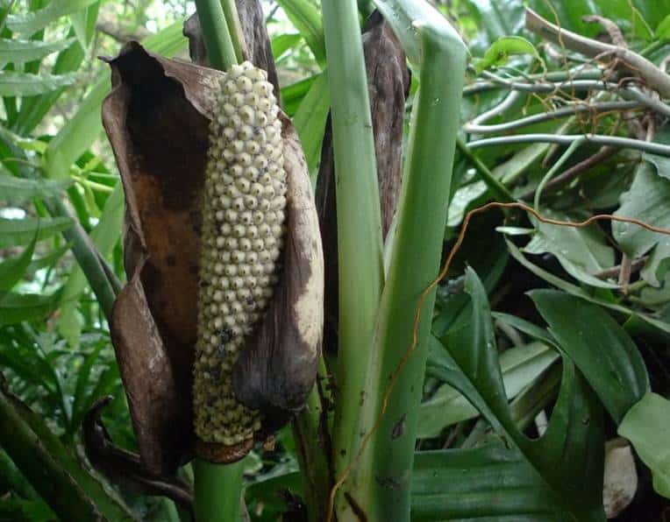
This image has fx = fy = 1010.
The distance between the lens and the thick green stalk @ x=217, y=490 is 41.5 cm.
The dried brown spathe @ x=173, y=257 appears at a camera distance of 42.4 cm.
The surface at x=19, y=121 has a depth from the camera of 60.0 cm.
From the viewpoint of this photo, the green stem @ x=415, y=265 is 39.4 cm away.
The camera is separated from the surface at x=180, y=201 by 42.3 cm.
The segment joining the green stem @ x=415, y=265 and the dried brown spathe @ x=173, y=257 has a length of 10.4 cm.
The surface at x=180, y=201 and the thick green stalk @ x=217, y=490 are 12.1 cm apart.
